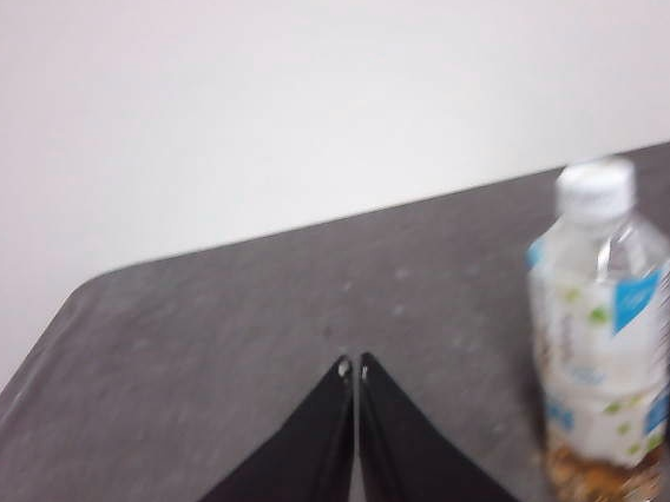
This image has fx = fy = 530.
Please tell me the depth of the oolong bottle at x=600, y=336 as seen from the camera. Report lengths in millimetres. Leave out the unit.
252

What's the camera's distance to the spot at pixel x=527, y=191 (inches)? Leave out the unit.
28.2

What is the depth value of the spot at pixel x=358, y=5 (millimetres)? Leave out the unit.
654

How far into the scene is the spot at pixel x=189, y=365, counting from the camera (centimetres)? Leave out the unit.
54.2

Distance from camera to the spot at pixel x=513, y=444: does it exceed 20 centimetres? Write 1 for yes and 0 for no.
1

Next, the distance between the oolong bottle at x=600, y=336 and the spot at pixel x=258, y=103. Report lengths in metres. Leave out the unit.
0.551

